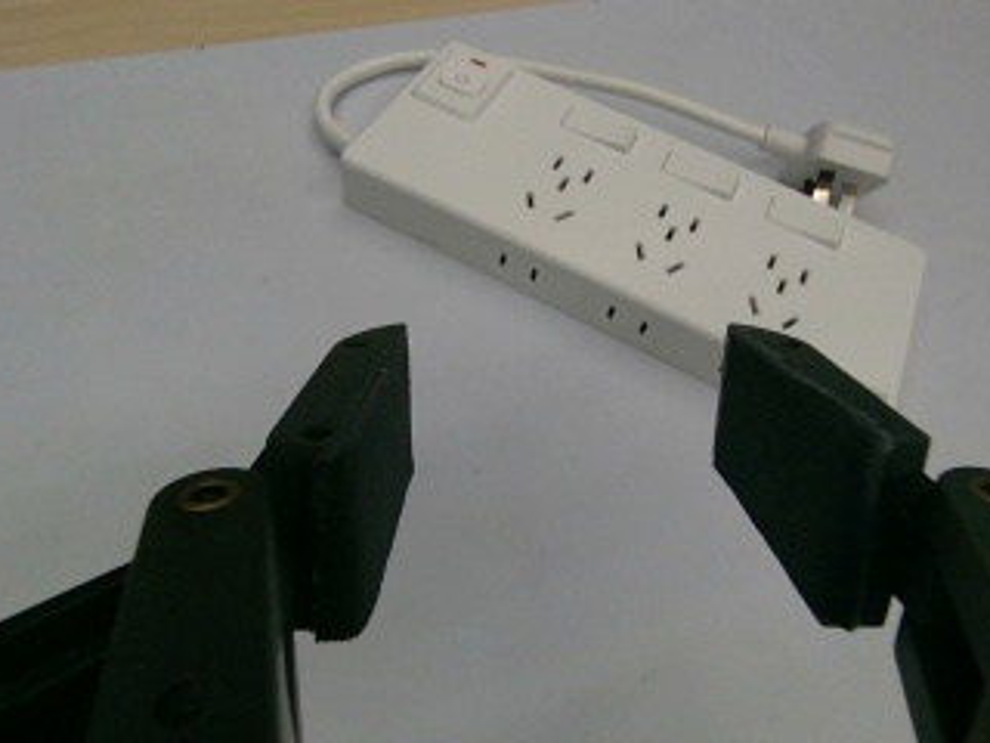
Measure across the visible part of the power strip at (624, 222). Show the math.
True span: about 22.1 cm
Edge pixels: (343, 162), (921, 286)
Apparent span = sqrt((921 - 343)^2 + (286 - 162)^2) = 591 px
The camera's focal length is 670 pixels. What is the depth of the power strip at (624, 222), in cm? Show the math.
Depth = focal length * true span / apparent span = 670 * 22.1 / 591 = 25.1 cm
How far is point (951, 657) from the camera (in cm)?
6.9
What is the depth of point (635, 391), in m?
0.24
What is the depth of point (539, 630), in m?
0.20
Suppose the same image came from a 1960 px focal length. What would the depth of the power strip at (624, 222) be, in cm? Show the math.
Depth = focal length * true span / apparent span = 1960 * 22.1 / 591 = 73.3 cm
